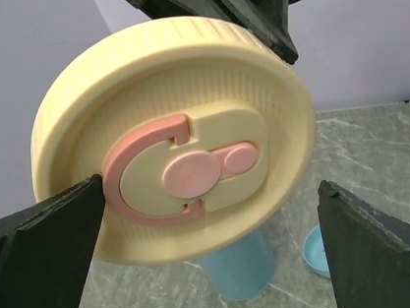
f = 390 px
Is the gripper's aim off the lunch box lid located at (178,180) by no more than 2.8 cm? Reply YES or NO. Answer: YES
